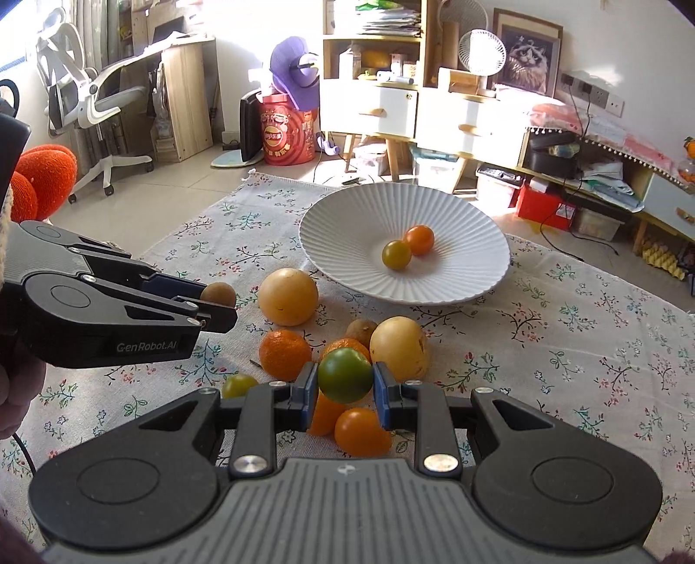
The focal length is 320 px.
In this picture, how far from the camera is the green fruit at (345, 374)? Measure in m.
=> 0.132 meters
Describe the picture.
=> A gripper holds a round green fruit above a floral tablecloth with other fruits and a white plate, with furniture in the room behind.
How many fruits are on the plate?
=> There are two fruits on the plate.
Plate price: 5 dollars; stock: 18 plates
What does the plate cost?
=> The plate costs 5 dollars.
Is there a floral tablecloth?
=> Yes, there is.
